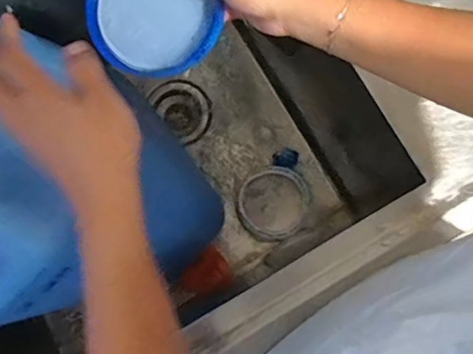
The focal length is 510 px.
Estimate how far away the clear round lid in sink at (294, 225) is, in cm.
84.9
